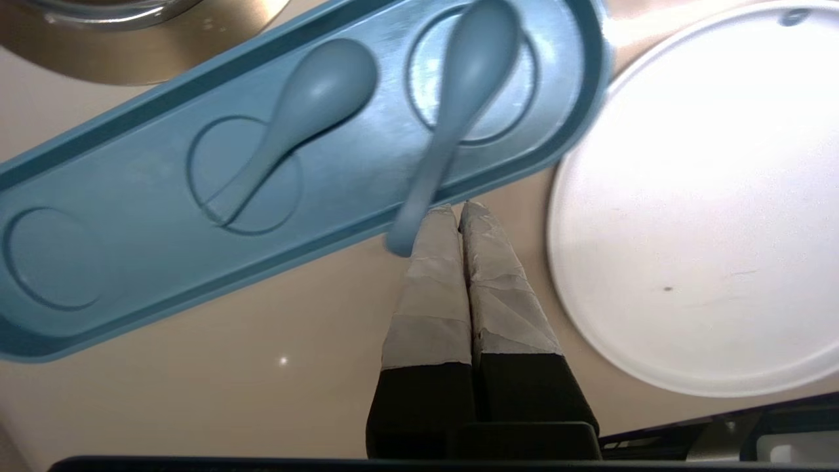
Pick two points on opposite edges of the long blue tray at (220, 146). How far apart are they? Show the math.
Physical size: about 12.3 cm
Edge pixels: (191, 70), (271, 275)
Size in the image = sqrt((271 - 191)^2 + (275 - 70)^2) = 220 px
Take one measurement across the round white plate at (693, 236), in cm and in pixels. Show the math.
Physical size: about 23.7 cm
Edge pixels: (693, 27), (693, 394)
Size in the image = 394 - 27 = 367 px
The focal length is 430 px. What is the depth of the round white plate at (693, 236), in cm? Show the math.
Depth = focal length * physical size / size in the image = 430 * 23.7 / 367 = 27.8 cm
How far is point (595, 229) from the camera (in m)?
0.279
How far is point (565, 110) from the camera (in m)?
0.231
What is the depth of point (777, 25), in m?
0.240
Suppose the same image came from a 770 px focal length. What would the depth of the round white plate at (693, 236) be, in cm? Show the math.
Depth = focal length * physical size / size in the image = 770 * 23.7 / 367 = 49.7 cm
